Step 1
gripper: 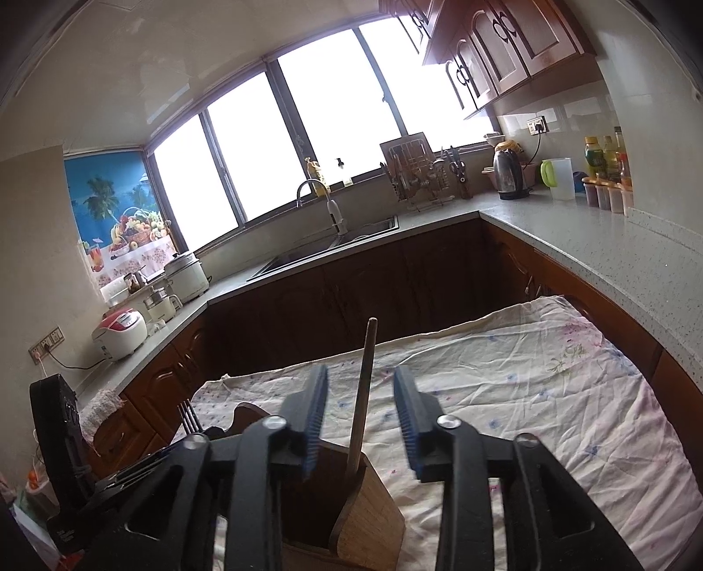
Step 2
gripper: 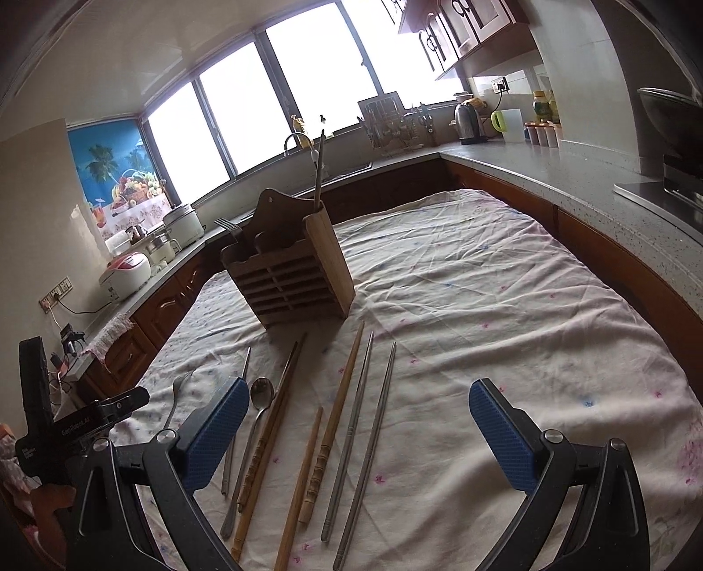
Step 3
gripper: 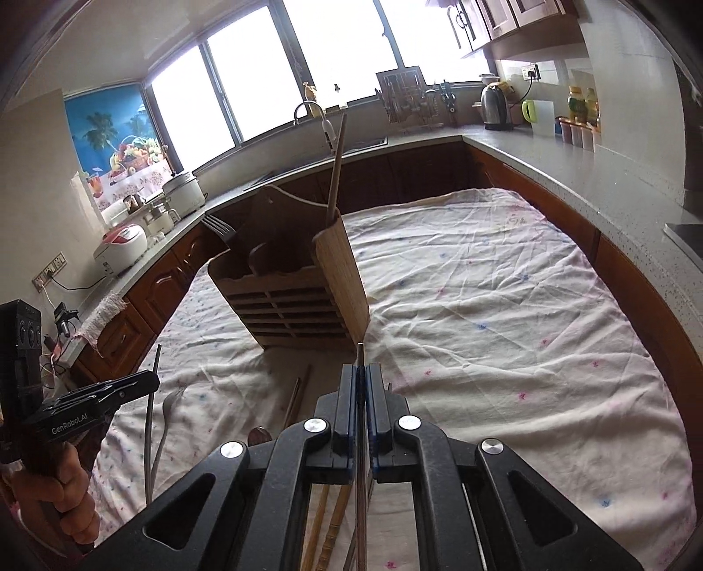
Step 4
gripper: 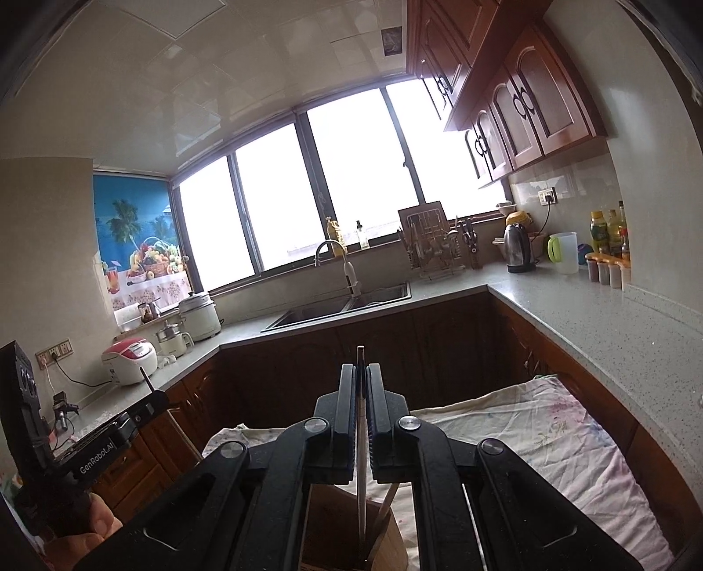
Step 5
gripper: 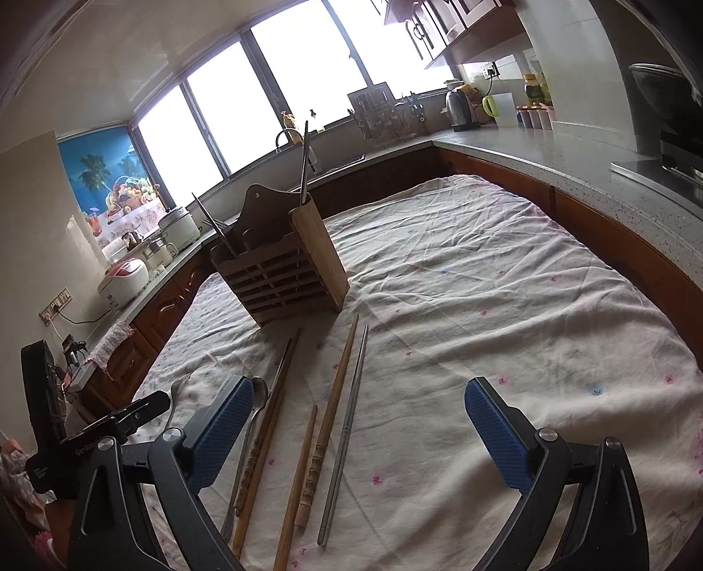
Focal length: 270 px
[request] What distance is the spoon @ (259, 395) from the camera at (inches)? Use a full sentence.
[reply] The distance from the camera to the spoon @ (259, 395) is 10.2 inches.
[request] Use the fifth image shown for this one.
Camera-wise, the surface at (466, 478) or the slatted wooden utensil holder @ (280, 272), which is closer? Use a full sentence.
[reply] Checking the surface at (466, 478) against the slatted wooden utensil holder @ (280, 272), the one with less depth is the surface at (466, 478).
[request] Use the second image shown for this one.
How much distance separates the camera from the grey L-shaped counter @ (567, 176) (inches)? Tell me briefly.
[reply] The depth of the grey L-shaped counter @ (567, 176) is 15.0 inches.
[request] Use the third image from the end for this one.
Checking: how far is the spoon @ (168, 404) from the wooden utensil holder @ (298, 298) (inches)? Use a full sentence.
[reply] As the crow flies, the spoon @ (168, 404) to the wooden utensil holder @ (298, 298) is 10.3 inches.
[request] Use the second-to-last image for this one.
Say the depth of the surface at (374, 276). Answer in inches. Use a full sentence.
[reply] Seen from the camera, the surface at (374, 276) lies at a depth of 67.0 inches.
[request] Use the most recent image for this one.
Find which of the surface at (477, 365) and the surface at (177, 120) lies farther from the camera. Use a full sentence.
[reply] Comparing how far the surface at (477, 365) and the surface at (177, 120) are from the camera, the farther is the surface at (177, 120).
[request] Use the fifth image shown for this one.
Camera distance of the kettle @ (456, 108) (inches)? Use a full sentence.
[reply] Seen from the camera, the kettle @ (456, 108) lies at a depth of 40.3 inches.
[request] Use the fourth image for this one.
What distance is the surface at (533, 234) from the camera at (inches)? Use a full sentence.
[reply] From where the picture was taken, the surface at (533, 234) is about 48.9 inches away.
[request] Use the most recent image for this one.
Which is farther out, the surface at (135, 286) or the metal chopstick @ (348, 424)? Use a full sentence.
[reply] Between the surface at (135, 286) and the metal chopstick @ (348, 424), the greater distance from the camera belongs to the surface at (135, 286).
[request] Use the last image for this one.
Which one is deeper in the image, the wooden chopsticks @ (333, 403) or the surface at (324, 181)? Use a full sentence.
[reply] Between the surface at (324, 181) and the wooden chopsticks @ (333, 403), the more distant from the lens is the surface at (324, 181).
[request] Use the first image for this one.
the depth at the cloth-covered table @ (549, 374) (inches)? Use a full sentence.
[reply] The distance from the camera to the cloth-covered table @ (549, 374) is 11.1 inches.
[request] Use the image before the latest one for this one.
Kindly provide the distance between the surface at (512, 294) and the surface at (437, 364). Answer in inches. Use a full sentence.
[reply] The segment joining the surface at (512, 294) and the surface at (437, 364) has a length of 20.0 inches.
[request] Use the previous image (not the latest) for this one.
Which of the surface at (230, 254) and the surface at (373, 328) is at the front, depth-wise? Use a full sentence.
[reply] Of the surface at (230, 254) and the surface at (373, 328), the camera is closer to the surface at (373, 328).
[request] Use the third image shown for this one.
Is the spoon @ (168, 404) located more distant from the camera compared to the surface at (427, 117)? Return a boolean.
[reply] False
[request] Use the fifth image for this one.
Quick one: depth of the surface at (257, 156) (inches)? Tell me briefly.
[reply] The depth of the surface at (257, 156) is 71.8 inches.
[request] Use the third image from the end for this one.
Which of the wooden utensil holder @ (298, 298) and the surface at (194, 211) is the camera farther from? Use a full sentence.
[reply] Comparing the wooden utensil holder @ (298, 298) with the surface at (194, 211), the object at greater depth is the surface at (194, 211).
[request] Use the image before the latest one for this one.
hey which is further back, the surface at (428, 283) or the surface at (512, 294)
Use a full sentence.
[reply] Between the surface at (428, 283) and the surface at (512, 294), the greater distance from the camera belongs to the surface at (428, 283).
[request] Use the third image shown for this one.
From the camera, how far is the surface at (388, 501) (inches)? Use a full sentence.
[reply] Measured from the camera, the surface at (388, 501) is 6.5 inches away.
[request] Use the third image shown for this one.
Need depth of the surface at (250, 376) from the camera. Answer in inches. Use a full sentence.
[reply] Measured from the camera, the surface at (250, 376) is 12.2 inches away.
